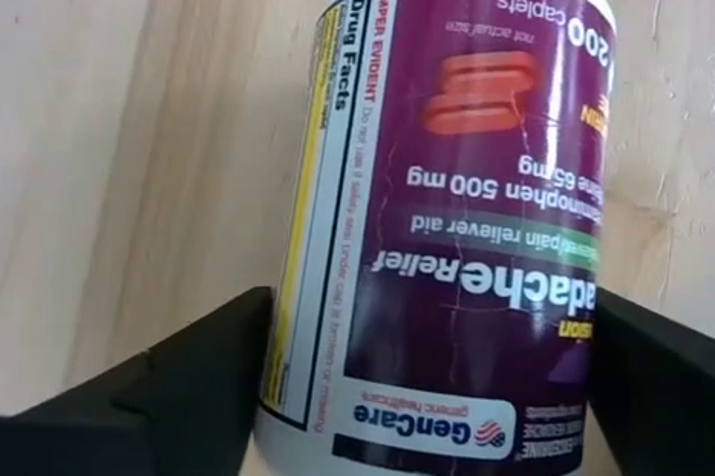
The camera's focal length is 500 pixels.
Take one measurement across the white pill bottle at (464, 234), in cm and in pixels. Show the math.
Actual size ≈ 5.2 cm
Edge pixels: (294, 220), (597, 245)
Size in pixels = √((597 − 294)² + (245 − 220)²) = 304 px
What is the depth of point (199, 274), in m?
0.150
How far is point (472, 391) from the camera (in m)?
0.072
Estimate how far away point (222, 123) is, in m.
0.156
